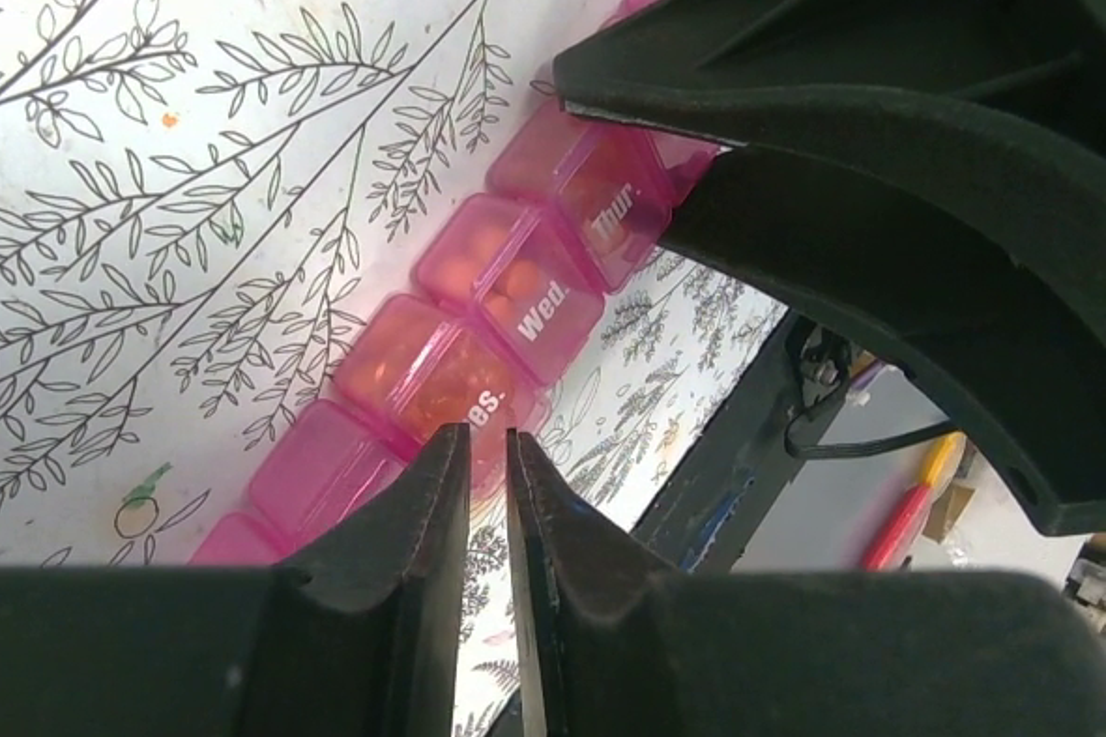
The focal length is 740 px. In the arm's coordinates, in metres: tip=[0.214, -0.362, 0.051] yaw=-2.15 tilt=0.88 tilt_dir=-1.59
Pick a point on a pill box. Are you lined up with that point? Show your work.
Pill box: at (422, 371)
Going straight down, the gripper lands at: (466, 432)
Offset right in the image ≈ -0.005 m
Offset up in the image ≈ 0.015 m
Image right, in the arm's axes = (cos(yaw), sin(yaw)) = (cos(-2.15), sin(-2.15)) = (-0.547, -0.837)
Image up, in the arm's axes = (-sin(yaw), cos(yaw)) = (0.837, -0.547)
Move = offset right × image right + offset up × image up = -0.005 × (-0.547, -0.837) + 0.015 × (0.837, -0.547) = (0.015, -0.004) m
Goal = tip + move = (0.214, -0.362) + (0.015, -0.004) = (0.229, -0.366) m
Length of the move = √(0.015² + (-0.004)²) = 0.016 m
Lined up (within 0.02 m)? 0.016 < 0.02, so yes
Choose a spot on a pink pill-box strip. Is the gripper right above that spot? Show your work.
Pink pill-box strip: at (517, 274)
Going straight down, the gripper lands at: (466, 432)
Offset right in the image ≈ 0.017 m
Offset up in the image ≈ 0.030 m
Image right, in the arm's axes = (cos(yaw), sin(yaw)) = (cos(-2.15), sin(-2.15)) = (-0.547, -0.837)
Image up, in the arm's axes = (-sin(yaw), cos(yaw)) = (0.837, -0.547)
Move = offset right × image right + offset up × image up = 0.017 × (-0.547, -0.837) + 0.030 × (0.837, -0.547) = (0.016, -0.031) m
Goal = tip + move = (0.214, -0.362) + (0.016, -0.031) = (0.230, -0.393) m
Length of the move = √(0.016² + (-0.031)²) = 0.035 m
Lined up (within 0.02 m)? 0.035 ≥ 0.02, so no
